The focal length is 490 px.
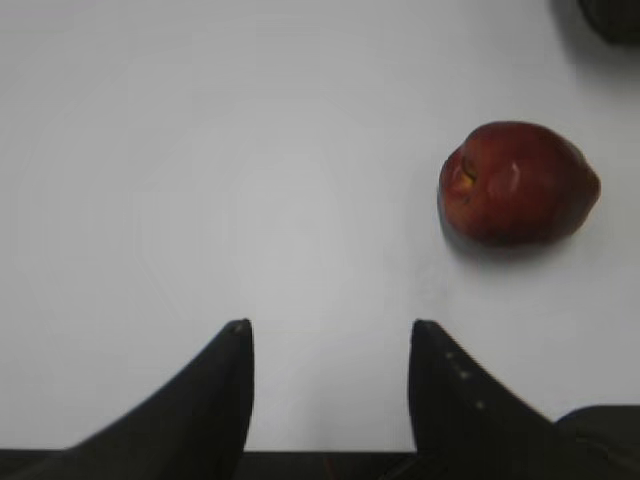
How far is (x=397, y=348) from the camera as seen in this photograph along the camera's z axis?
28.7 centimetres

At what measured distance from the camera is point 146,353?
294mm

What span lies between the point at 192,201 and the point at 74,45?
0.532 ft

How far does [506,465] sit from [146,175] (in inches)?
12.30

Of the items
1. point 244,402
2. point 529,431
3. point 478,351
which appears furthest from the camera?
point 478,351

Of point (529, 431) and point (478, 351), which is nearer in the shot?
point (529, 431)

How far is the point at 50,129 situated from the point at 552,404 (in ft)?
1.204

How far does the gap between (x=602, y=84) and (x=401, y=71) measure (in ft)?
0.444

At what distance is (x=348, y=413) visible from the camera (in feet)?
0.909

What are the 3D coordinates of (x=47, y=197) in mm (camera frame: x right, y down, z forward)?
(-184, -19, 331)

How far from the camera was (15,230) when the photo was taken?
32.4 centimetres

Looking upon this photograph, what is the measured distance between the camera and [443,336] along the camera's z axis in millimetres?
104

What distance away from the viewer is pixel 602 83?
1.104 feet

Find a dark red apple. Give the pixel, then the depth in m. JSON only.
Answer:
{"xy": [518, 183], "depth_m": 0.257}

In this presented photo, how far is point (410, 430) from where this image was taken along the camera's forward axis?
27.2 cm

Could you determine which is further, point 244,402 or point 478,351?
point 478,351

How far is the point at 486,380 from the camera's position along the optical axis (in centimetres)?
8.6

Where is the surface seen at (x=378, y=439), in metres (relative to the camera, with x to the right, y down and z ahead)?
(0.031, 0.117, 0.272)
